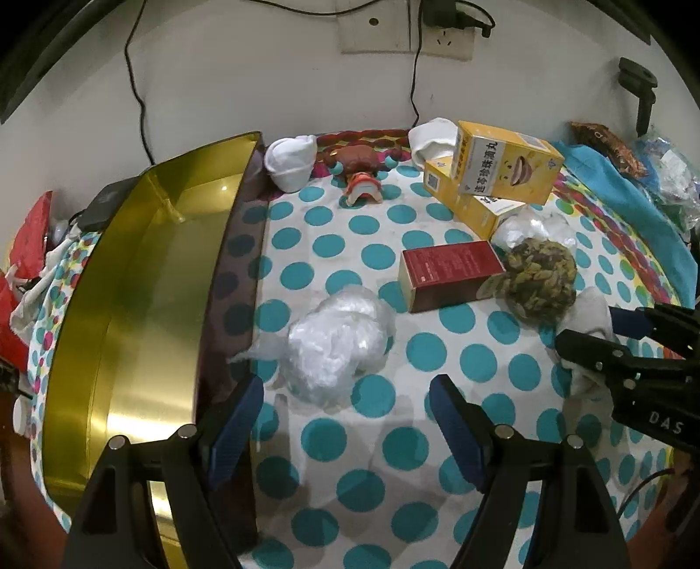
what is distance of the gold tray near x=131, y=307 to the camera Roughly 0.180 m.
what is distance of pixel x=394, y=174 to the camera Roughly 0.242 m.
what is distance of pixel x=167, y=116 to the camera Roughly 0.245 m.
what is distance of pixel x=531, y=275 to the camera Roughly 0.126 m.
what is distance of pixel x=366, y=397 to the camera Roughly 0.139 m.
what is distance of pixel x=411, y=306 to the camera Roughly 0.155 m.
